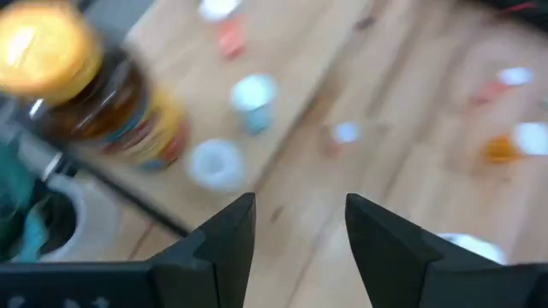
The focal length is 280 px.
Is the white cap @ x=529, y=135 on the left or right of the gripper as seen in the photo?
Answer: Right.
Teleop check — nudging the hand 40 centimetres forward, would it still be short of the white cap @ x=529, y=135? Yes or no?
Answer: No.
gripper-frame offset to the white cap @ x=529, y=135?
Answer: Right by 30.6 centimetres, down by 3.7 centimetres, forward by 23.7 centimetres.
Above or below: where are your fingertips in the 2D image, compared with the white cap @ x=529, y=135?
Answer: Below.
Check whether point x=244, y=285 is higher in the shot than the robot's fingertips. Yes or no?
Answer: No.
